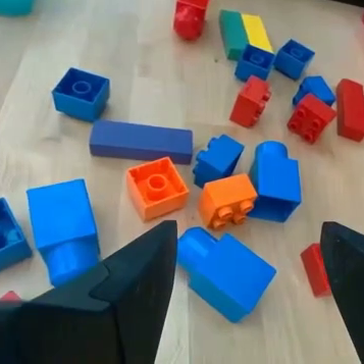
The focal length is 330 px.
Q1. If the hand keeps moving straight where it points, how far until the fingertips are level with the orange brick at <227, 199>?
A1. Approx. 10.2 centimetres.

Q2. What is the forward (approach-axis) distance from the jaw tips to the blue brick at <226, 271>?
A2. 6.4 centimetres.

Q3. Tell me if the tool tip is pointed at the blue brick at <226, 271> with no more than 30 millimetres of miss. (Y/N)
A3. N

